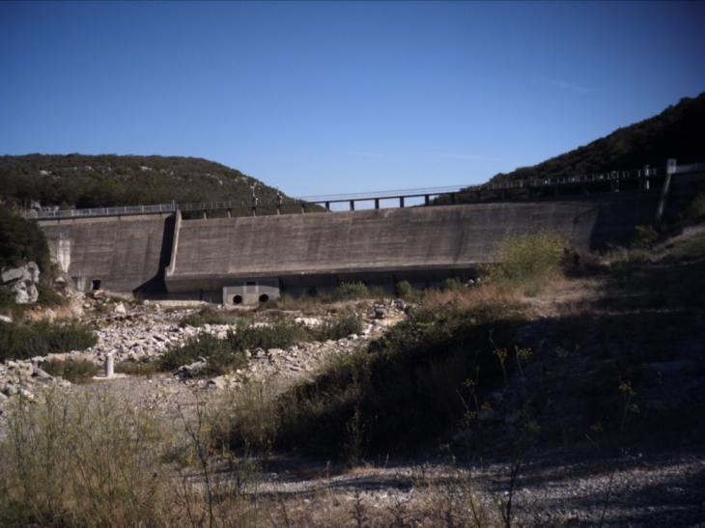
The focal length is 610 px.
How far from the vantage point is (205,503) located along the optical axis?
15.0ft

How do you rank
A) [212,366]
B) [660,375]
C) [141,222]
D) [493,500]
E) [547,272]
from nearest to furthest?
1. [493,500]
2. [660,375]
3. [212,366]
4. [547,272]
5. [141,222]

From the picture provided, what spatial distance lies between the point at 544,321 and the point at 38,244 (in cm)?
3391

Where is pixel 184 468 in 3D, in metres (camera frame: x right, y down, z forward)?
(-1.60, 1.95, 5.86)

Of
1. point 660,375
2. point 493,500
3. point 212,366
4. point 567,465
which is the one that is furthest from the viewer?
point 212,366

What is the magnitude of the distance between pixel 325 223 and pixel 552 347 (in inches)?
1220

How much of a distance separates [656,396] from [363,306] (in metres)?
22.1

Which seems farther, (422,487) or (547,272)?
(547,272)

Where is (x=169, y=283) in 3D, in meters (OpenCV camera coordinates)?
(-11.55, 1.22, 38.81)

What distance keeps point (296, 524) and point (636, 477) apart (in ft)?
8.78

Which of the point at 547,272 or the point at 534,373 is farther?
the point at 547,272

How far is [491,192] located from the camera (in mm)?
57000

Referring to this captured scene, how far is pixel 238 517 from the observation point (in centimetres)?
432

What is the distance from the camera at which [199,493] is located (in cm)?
491

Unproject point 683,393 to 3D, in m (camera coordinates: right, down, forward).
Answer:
(3.56, 1.39, 6.61)

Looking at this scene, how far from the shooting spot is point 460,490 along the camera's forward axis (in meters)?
4.84

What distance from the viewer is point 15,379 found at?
43.7 feet

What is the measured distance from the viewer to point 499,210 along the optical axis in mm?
36125

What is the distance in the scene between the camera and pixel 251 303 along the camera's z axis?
36281 mm

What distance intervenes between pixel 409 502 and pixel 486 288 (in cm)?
1079

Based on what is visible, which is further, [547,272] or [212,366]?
[547,272]

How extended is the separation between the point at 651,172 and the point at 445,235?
1247cm

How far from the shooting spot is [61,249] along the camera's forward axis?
42625 millimetres
